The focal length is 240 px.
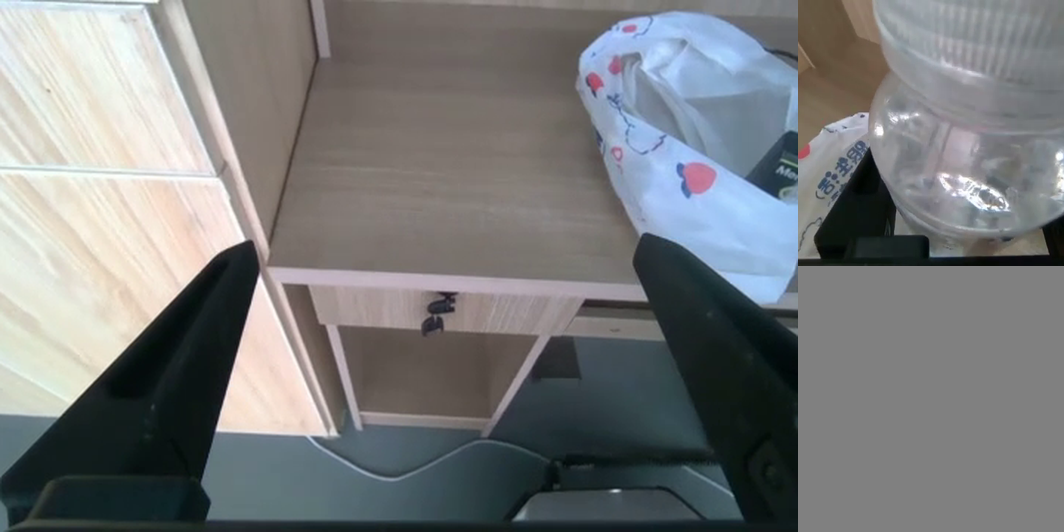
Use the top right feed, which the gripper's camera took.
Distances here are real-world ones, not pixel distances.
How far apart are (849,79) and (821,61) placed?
0.330 ft

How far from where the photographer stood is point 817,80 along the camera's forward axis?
0.560 meters

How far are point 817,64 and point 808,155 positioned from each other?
34.7 cm

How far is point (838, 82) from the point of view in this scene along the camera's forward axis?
548 mm

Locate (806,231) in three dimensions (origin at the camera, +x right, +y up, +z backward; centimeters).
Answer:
(-15.8, -12.6, -31.1)

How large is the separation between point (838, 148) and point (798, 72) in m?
0.334

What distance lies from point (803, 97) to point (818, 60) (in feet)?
0.345

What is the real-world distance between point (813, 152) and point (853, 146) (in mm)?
58

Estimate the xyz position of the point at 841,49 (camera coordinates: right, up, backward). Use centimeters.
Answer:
(-22.3, 20.9, -61.2)

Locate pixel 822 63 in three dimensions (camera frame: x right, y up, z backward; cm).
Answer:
(-26.0, 16.7, -58.8)

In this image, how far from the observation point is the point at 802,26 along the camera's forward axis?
51.8 centimetres

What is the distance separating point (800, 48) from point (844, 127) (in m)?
0.330

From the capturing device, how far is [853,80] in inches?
21.45

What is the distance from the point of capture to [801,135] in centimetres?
47.1

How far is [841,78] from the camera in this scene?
21.79 inches

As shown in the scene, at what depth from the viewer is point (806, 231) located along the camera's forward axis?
1.020 ft

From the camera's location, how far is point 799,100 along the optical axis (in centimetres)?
53.0

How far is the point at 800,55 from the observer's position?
559 mm
